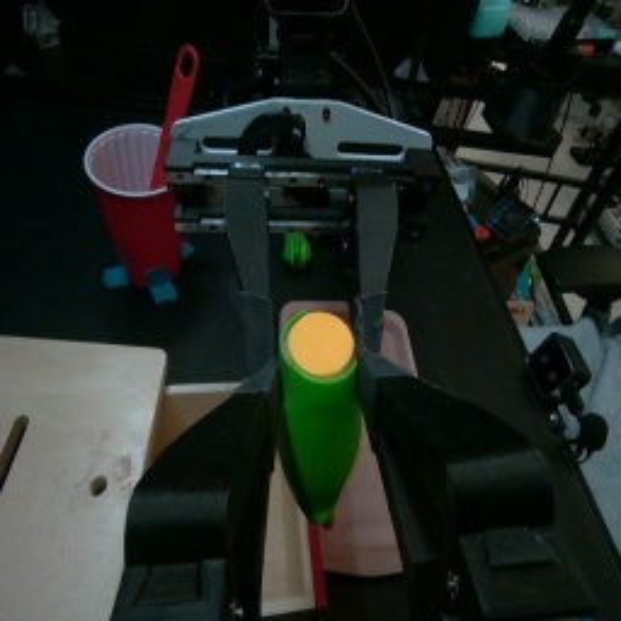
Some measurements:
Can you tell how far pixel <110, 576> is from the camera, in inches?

6.7 inches

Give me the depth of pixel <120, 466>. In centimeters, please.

19.5 centimeters

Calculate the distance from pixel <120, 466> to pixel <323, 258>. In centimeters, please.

29.5 centimeters

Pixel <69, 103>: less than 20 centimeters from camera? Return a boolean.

false

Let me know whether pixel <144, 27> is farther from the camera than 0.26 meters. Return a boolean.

true

